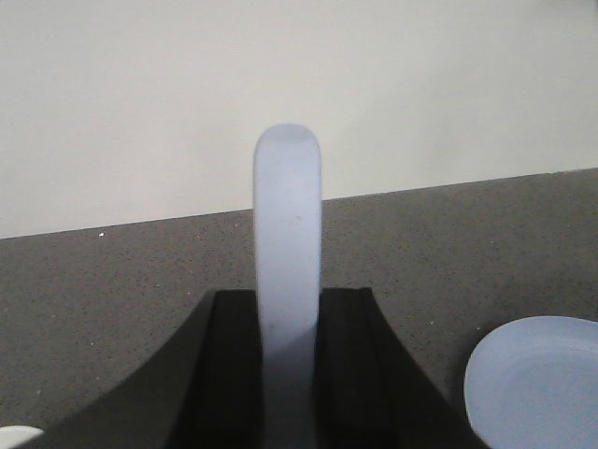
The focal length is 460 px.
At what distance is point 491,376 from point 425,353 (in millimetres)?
63

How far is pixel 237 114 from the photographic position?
1.966 feet

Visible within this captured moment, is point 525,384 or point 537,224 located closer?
point 525,384

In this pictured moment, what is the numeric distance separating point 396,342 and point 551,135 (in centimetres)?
74.3

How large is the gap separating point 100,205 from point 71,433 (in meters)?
0.618

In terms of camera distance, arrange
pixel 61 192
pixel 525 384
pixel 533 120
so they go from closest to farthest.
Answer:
1. pixel 525 384
2. pixel 61 192
3. pixel 533 120

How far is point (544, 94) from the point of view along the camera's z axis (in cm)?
66.8

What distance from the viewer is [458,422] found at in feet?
0.228

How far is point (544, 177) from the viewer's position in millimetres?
746

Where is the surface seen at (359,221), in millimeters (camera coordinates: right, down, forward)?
(102, 20, 655)

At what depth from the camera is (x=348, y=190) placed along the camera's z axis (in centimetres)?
70.0

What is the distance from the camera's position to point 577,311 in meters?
0.509

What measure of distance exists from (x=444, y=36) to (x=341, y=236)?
0.289 meters

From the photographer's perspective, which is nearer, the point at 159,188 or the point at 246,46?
the point at 246,46

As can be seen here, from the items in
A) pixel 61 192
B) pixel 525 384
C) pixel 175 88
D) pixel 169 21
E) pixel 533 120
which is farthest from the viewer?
pixel 533 120

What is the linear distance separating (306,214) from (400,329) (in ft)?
1.439

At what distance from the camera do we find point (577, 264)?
57.3cm

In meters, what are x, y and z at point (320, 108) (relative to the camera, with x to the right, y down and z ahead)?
(0.044, -0.132, 0.615)

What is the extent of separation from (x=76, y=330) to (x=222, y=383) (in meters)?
0.486

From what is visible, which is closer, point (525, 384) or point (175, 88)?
point (525, 384)

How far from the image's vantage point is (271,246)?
90 mm

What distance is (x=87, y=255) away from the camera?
0.604 m

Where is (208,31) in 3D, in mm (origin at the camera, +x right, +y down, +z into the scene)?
(-91, -203, 537)
